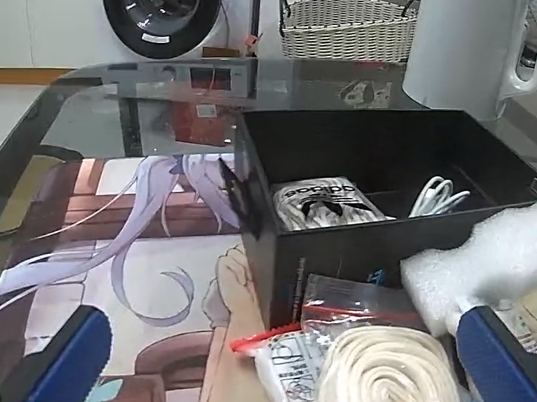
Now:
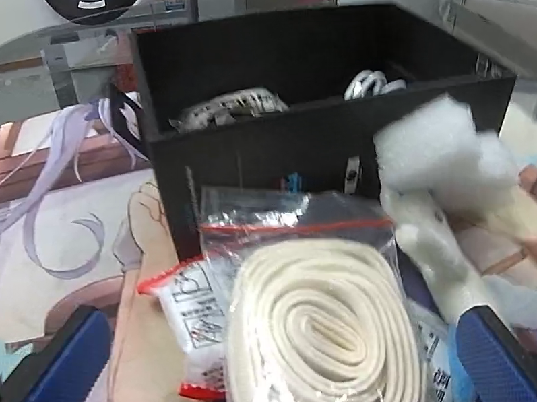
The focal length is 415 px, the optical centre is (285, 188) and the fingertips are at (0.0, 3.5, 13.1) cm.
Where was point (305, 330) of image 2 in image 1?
[384, 398]
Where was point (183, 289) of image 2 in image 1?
[280, 354]
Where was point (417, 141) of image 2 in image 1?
[482, 256]
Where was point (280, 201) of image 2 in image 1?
[366, 291]
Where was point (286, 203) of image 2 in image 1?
[370, 294]
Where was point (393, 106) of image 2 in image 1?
[461, 220]
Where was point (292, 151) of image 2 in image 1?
[380, 253]
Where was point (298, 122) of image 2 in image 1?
[388, 229]
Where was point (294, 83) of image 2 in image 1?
[369, 176]
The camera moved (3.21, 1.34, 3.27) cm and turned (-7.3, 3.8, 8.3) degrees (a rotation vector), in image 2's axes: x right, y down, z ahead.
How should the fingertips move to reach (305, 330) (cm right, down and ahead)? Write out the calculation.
Same point in image 1: (384, 398)
Lens distortion: too large to triangulate
Depth by eye ≈ 12.1 cm
Right of the camera ≈ 0.6 cm
Down from the camera ≈ 4.3 cm
From the fingertips = (right, down, depth) - fingertips = (0.6, 4.3, 12.1) - (0.0, 3.5, 13.1) = (0.6, 0.8, -1.0) cm
Between the fingers? yes
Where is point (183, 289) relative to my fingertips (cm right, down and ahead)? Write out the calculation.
Same point in image 1: (280, 354)
Lens distortion: small
Corrected for the turn = (280, 354) rotated by (7.3, -3.8, -8.3) degrees = (273, 297)
Disparity in x = 273 - 183 = 90 px
Pixels from centre = 273 - 285 = -12 px
Depth = (focal length * move right - pixels from centre * move ahead) / disparity = (415 * 3.21 - (-12) * 3.27) / 90 = (1332.15 - (-39.24)) / 90 = 1371.39 / 90 = 15.2 cm
Right of the camera ≈ -3.9 cm
Down from the camera ≈ 3.8 cm
From the fingertips = (right, down, depth) - fingertips = (-3.9, 3.8, 15.2) - (0.0, 3.5, 13.1) = (-3.9, 0.3, 2.1) cm
Between the fingers? no
